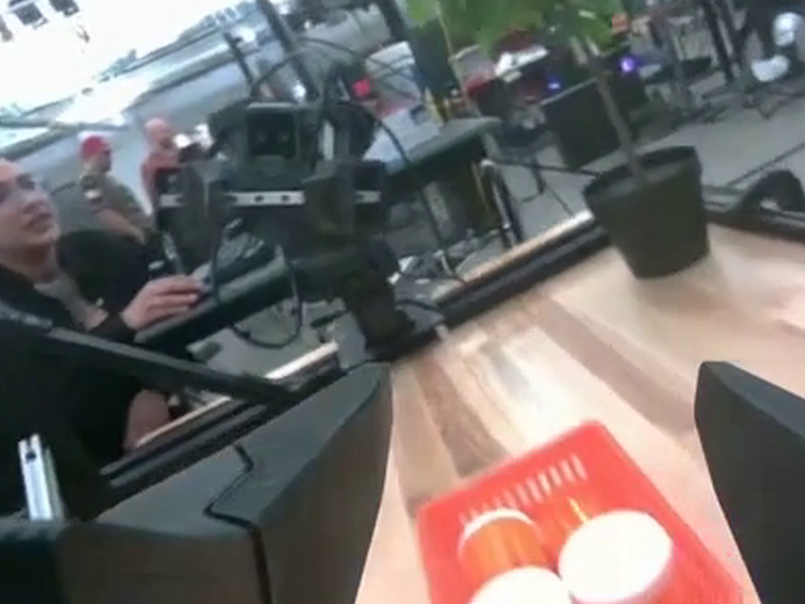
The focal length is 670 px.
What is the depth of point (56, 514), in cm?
62.9
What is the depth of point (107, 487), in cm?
71.3
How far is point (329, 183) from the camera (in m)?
0.52
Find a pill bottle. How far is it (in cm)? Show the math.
Position in the image: (502, 545)
Endpoints: (458, 556), (539, 534)
Size in the image = sqrt((539 - 458)^2 + (556 - 534)^2) = 84 px
Actual size: about 4.5 cm
Distance from the camera = focal length * actual size / size in the image = 670 * 4.5 / 84 = 35.9 cm
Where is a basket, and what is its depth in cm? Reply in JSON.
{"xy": [584, 461], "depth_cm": 37.1}
